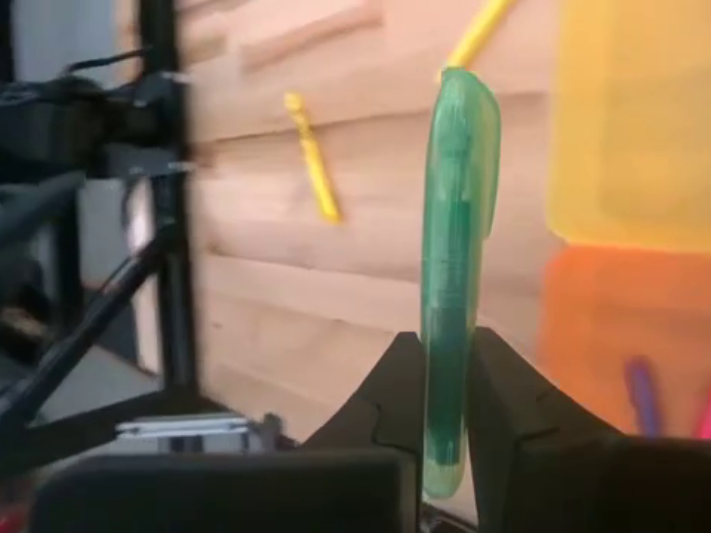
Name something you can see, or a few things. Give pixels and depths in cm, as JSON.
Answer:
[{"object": "green marker", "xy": [449, 267], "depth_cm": 9.0}]

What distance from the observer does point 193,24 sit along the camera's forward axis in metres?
0.585

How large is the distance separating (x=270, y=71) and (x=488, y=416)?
489 mm

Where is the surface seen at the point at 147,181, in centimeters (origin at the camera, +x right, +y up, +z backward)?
(-27.9, 11.5, -66.9)

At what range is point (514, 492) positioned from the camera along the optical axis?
63 millimetres

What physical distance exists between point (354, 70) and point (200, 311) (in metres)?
0.384

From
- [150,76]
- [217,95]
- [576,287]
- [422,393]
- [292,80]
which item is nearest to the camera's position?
[422,393]

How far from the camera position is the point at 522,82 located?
317 millimetres

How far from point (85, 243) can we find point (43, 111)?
44.2cm

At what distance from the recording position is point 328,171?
455 mm

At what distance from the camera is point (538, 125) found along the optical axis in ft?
1.024

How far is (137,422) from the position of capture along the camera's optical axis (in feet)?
1.981

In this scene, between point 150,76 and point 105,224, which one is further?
point 105,224

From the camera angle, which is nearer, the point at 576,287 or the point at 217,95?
the point at 576,287

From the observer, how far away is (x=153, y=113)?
2.015ft

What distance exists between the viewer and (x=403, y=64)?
382 mm

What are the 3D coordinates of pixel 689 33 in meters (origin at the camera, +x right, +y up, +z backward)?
(0.183, 0.128, -0.248)

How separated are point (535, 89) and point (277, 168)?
279 millimetres
